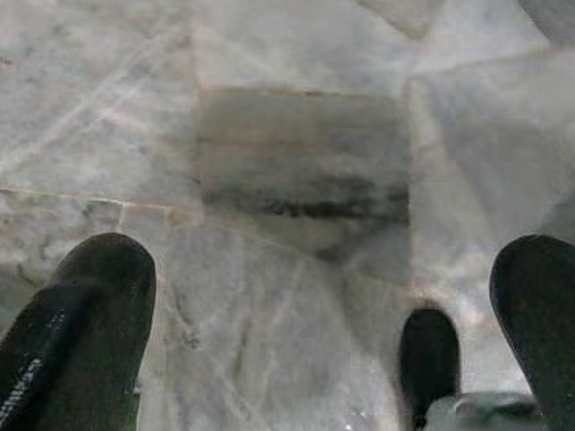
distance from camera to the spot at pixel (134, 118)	74.8 centimetres.
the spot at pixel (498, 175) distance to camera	67.9 centimetres.
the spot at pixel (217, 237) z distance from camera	71.0 centimetres.
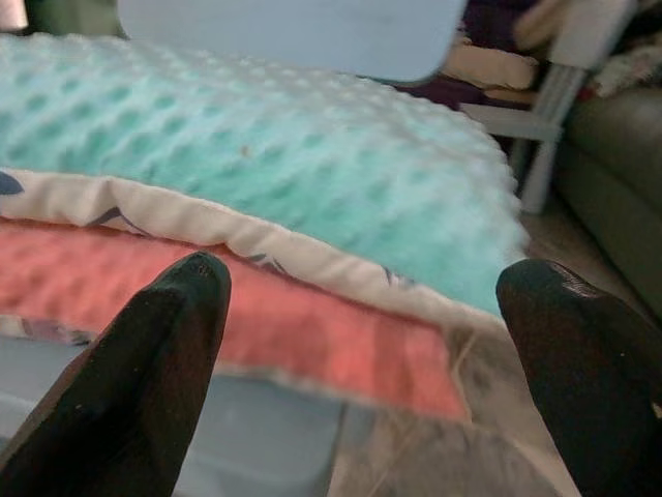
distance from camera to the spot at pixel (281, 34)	42.1 centimetres.
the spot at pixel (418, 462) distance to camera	60.7 centimetres.
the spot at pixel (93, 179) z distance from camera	21.2 centimetres.
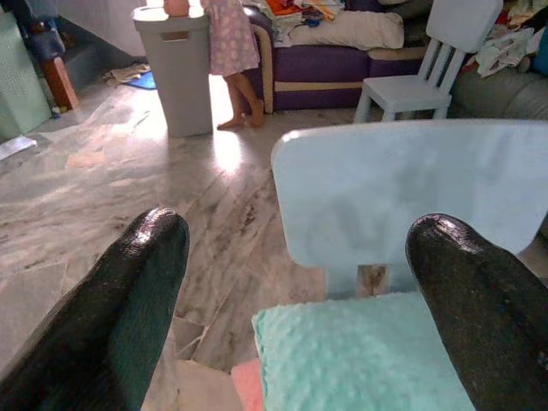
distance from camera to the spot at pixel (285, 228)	46.9 centimetres.
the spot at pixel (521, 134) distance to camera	41.8 centimetres.
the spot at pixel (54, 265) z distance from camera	117.4 centimetres.
